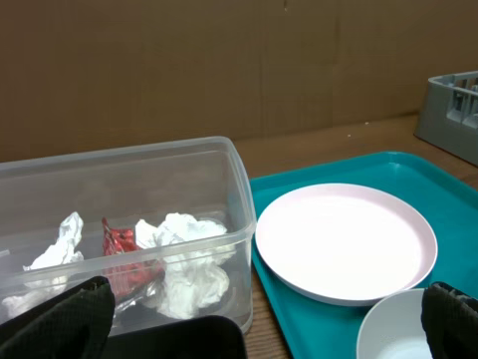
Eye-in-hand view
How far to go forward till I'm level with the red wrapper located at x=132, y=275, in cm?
roughly 9.9 cm

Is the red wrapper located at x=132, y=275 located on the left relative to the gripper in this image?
yes

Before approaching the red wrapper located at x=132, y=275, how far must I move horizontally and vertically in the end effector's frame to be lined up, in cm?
9.3 cm to the left, 8.4 cm down

